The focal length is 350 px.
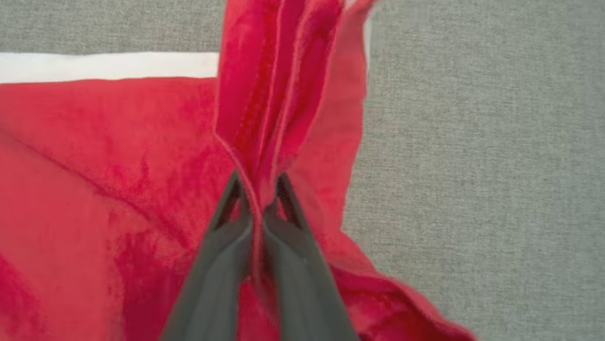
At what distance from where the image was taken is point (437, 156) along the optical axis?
0.618 feet

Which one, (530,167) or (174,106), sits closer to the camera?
(174,106)

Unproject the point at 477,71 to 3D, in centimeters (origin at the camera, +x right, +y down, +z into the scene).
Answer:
(9.1, -5.2, 19.7)

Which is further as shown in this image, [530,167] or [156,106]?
[530,167]

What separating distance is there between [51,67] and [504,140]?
0.232 metres

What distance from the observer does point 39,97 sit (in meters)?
0.153

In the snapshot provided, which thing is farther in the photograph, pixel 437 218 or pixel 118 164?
pixel 437 218

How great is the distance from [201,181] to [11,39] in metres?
0.123

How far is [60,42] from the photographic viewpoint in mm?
156

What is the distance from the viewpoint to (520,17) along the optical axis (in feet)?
0.680

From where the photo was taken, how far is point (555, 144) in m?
0.202

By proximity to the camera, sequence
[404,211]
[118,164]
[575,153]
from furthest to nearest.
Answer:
1. [575,153]
2. [404,211]
3. [118,164]

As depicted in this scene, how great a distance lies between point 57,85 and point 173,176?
0.075 metres

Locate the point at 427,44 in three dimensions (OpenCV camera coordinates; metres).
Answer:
(0.065, -0.066, 0.194)

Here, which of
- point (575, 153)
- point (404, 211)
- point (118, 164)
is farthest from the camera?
point (575, 153)

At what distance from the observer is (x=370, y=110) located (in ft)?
0.602

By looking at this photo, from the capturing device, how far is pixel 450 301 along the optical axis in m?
0.185

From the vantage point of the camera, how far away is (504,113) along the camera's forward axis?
19.8cm

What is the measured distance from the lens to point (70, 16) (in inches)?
6.25

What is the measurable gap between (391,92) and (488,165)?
0.060 metres

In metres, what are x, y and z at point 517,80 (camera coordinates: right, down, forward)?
(0.113, -0.048, 0.202)

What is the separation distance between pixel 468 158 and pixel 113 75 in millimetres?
182
